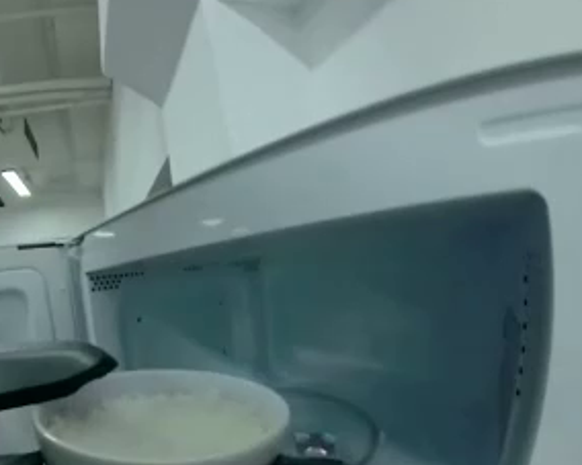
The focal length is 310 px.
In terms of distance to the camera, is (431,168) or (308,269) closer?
(431,168)

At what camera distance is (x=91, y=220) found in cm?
416.9

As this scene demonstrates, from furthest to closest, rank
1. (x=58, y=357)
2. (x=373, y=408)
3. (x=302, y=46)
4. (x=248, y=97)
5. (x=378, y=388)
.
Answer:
1. (x=302, y=46)
2. (x=248, y=97)
3. (x=378, y=388)
4. (x=373, y=408)
5. (x=58, y=357)

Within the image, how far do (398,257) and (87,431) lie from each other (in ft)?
1.093

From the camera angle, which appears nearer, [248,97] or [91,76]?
[248,97]

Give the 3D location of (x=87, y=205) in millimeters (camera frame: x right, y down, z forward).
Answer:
(-3075, -559, 4175)

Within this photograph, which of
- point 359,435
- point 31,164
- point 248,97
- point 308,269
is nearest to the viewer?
point 359,435

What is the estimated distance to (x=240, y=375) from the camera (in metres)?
0.367

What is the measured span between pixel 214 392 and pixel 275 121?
0.476 meters

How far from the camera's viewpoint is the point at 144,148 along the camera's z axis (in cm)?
130.9

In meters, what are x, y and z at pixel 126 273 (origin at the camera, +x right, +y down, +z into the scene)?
(-0.143, 0.033, 0.247)

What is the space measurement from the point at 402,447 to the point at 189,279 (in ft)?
0.856

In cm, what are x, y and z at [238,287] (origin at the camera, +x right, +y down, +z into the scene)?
(-6.4, 7.0, 39.6)

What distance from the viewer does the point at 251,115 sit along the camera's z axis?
49.5 centimetres

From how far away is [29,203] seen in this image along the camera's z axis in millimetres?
3611

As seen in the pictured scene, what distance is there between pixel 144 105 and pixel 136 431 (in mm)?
1443

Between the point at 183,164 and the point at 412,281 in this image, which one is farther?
the point at 183,164

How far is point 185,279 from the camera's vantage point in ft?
1.039

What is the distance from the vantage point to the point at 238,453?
63 mm

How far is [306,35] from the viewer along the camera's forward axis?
58.1 centimetres

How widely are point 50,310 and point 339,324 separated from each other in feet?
1.072

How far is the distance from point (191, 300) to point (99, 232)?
154mm

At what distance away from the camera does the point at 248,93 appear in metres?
0.503
